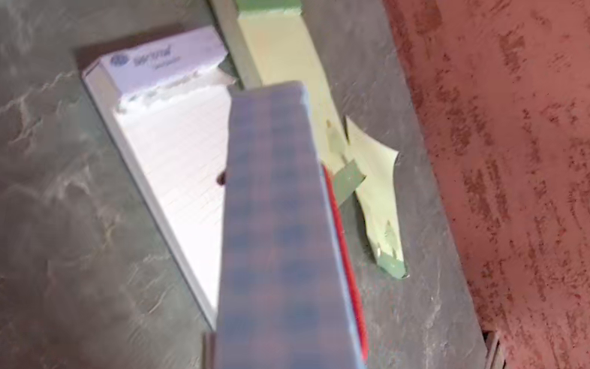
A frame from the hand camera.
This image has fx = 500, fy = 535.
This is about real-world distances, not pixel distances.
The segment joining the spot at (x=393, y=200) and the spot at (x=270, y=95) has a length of 39.5 cm.
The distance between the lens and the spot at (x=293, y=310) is 6.3 cm.
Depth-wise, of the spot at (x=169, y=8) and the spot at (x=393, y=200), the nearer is the spot at (x=169, y=8).
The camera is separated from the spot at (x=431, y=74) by 69.4 cm.
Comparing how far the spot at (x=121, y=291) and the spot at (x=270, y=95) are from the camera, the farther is the spot at (x=121, y=291).
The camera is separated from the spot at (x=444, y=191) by 70.8 cm.
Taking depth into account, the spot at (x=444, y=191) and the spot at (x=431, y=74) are 13.9 cm apart.
